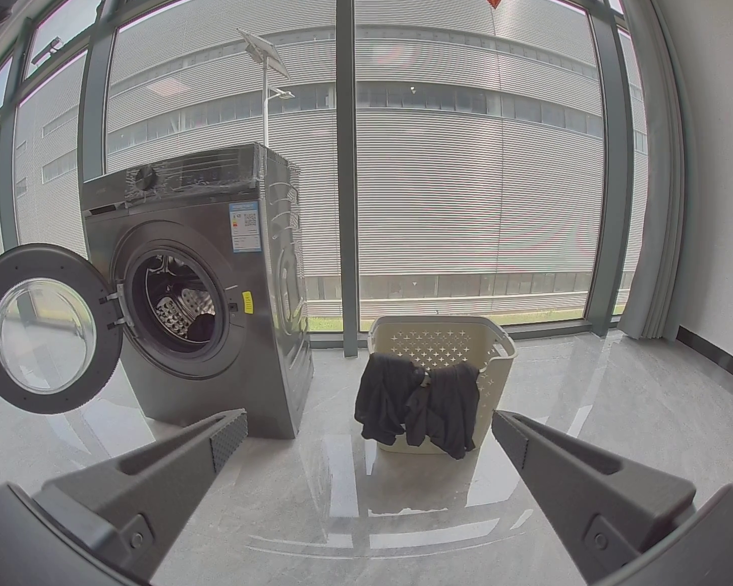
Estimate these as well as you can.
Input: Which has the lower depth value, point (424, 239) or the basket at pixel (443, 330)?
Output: The nearer one is the basket at pixel (443, 330).
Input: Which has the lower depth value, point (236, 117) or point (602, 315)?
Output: The nearer one is point (236, 117).
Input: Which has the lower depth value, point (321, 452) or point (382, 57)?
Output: The nearer one is point (321, 452).
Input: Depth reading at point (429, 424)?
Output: I'd estimate 59.3 cm.
